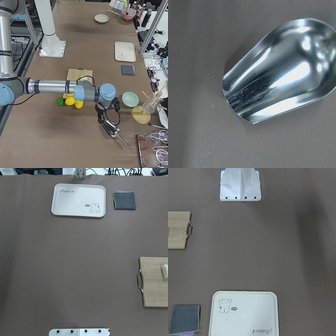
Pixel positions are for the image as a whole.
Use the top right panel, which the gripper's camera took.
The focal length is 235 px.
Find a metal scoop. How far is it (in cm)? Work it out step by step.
Pixel: (286, 69)
Edges: (291, 21), (321, 98)
Size in the image = sqrt((321 - 291)**2 + (98 - 21)**2) = 83 px
Physical size ~ 9.5 cm
Depth = focal length * physical size / size in the image = 235 * 9.5 / 83 = 26.9 cm
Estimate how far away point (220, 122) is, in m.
0.311
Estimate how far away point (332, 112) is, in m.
0.306
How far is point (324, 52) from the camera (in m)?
0.269
